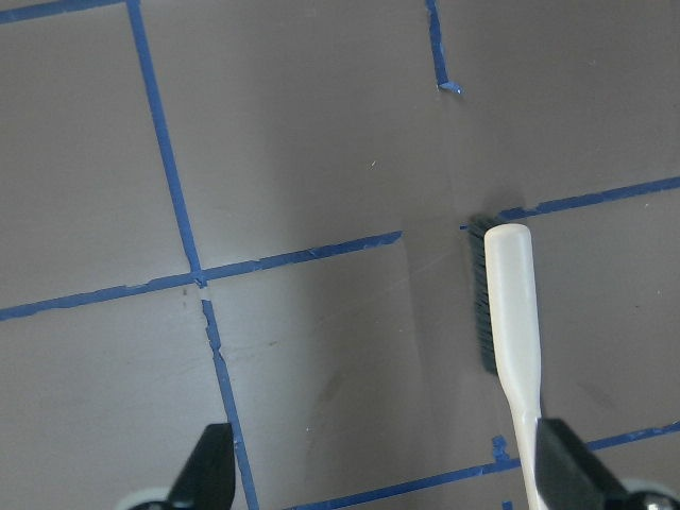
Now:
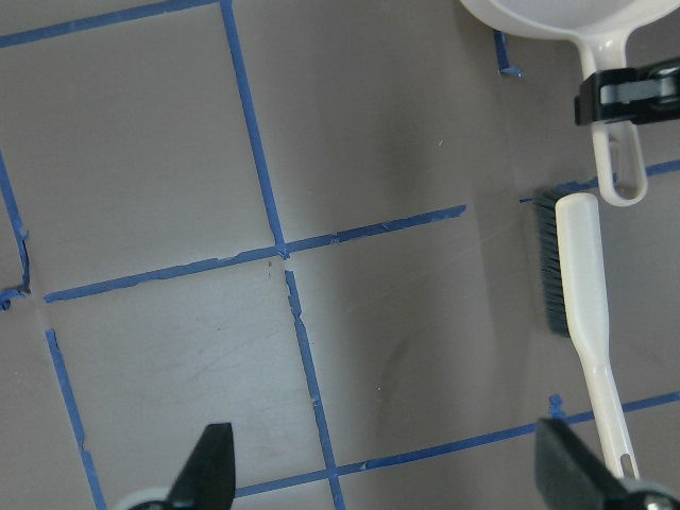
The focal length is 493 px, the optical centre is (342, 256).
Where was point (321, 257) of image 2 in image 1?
[242, 286]
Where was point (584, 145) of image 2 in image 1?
[528, 169]
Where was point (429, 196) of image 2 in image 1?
[361, 220]
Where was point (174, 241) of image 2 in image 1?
[77, 267]
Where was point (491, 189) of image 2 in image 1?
[429, 214]
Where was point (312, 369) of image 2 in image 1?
[233, 407]
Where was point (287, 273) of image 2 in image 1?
[204, 303]
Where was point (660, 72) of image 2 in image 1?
moved
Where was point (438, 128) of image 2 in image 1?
[371, 146]
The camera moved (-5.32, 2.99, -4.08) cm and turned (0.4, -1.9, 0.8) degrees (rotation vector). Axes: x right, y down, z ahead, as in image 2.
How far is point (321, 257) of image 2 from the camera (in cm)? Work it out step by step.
Match in image 1: (242, 286)
Lens distortion: small
Corrected for the turn = (242, 286) rotated by (-0.4, 1.9, -0.8) degrees = (259, 291)
Disparity in x = 259 - 321 = -62 px
Pixels from centre = 259 - 342 = -83 px
Depth = (focal length * move right - pixels from centre * move ahead) / disparity = (493 * (-5.32) - (-83) * (-4.08)) / (-62) = (-2622.76 - 338.64) / (-62) = -2961.4 / (-62) = 47.8 cm
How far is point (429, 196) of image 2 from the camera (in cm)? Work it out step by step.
Match in image 1: (361, 220)
Lens distortion: small
Corrected for the turn = (361, 220) rotated by (-0.4, 1.9, -0.8) degrees = (377, 223)
Disparity in x = 377 - 429 = -52 px
Pixels from centre = 377 - 342 = 35 px
Depth = (focal length * move right - pixels from centre * move ahead) / disparity = (493 * (-5.32) - 35 * (-4.08)) / (-52) = (-2622.76 - (-142.8)) / (-52) = -2479.96 / (-52) = 47.7 cm
